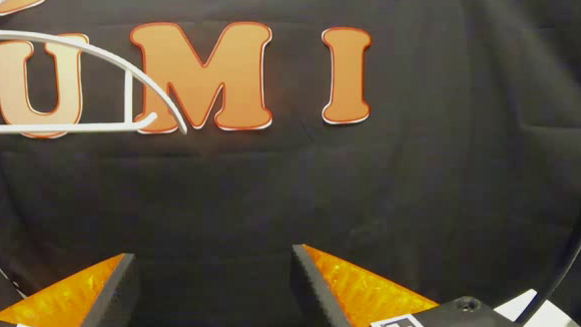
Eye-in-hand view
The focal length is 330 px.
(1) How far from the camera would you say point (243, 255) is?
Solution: Approx. 95.3 centimeters.
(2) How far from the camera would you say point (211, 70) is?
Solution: Approx. 78.9 centimeters.
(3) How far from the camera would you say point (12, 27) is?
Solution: Approx. 55.1 centimeters.
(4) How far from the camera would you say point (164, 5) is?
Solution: Approx. 71.5 centimeters.
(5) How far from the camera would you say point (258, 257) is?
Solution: Approx. 97.4 centimeters.
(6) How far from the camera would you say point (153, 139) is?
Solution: Approx. 77.6 centimeters.
